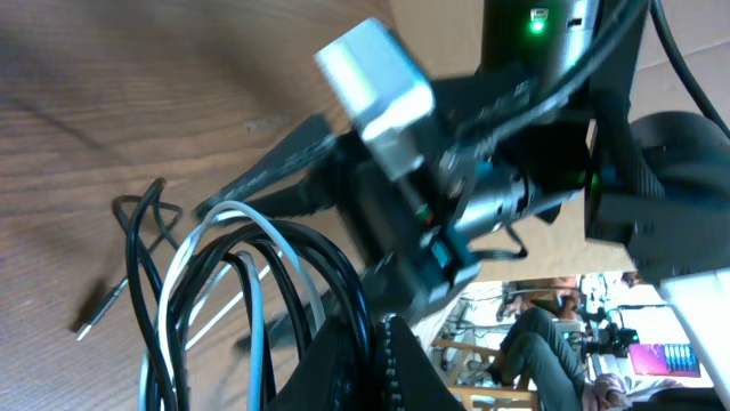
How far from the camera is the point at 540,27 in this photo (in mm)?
159

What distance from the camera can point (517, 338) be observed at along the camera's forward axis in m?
1.891

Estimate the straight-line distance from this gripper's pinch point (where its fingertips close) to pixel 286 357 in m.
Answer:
0.411

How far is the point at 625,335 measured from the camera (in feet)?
8.475

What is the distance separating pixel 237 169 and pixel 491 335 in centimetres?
277.0

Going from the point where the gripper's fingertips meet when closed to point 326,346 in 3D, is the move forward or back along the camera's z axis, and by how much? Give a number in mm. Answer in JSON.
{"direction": "back", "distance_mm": 20}

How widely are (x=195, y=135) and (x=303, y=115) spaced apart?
0.611 ft

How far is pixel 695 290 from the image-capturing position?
0.612ft

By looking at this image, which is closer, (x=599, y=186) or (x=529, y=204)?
(x=599, y=186)

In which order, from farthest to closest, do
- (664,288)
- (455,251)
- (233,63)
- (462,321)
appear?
(462,321)
(233,63)
(664,288)
(455,251)

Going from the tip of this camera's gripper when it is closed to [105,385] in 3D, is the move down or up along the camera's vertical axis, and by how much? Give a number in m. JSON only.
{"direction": "down", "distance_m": 0.116}

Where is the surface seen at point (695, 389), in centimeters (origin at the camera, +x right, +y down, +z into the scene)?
(28.6, 16.0, 32.1)

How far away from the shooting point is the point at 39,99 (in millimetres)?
303

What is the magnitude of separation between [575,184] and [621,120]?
0.146 feet

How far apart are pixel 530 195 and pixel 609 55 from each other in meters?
0.073

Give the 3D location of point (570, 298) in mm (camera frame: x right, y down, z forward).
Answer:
(1801, 819, 3262)

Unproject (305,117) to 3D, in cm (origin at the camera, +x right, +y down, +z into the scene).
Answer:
(-9.5, -13.5, 56.3)

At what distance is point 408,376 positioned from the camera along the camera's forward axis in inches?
2.53

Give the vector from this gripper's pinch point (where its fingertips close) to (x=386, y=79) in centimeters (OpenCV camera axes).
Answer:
(0.7, -7.4, 2.2)

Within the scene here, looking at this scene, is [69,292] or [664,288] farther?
[69,292]

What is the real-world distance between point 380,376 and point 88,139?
14.35 inches

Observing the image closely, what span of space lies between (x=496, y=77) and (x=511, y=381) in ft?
6.984

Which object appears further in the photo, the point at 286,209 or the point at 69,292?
the point at 69,292

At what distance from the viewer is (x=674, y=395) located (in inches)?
13.01

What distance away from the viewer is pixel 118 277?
0.327 meters

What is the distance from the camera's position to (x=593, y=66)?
0.164 meters

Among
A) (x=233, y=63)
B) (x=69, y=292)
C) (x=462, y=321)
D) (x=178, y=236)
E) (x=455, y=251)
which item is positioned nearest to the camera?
(x=455, y=251)
